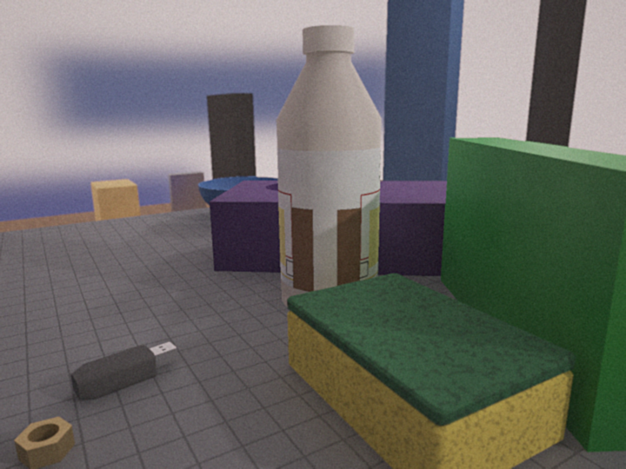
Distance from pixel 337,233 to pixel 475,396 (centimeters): 14.1
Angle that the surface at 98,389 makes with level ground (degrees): 89
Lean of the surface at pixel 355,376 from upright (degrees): 0
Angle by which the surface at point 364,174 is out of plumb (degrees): 0
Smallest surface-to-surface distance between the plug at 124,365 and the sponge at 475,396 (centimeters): 5.4
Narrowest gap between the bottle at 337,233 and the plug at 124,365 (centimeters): 8.3
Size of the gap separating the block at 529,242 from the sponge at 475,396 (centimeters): 0.5
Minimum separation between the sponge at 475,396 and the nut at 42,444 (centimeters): 9.4
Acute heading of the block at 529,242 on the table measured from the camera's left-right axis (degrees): 88
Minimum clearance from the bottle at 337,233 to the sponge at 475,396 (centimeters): 3.2
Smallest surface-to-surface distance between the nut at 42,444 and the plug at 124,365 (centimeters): 2.0
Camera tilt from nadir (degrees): 75
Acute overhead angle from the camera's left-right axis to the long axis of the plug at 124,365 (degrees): 41
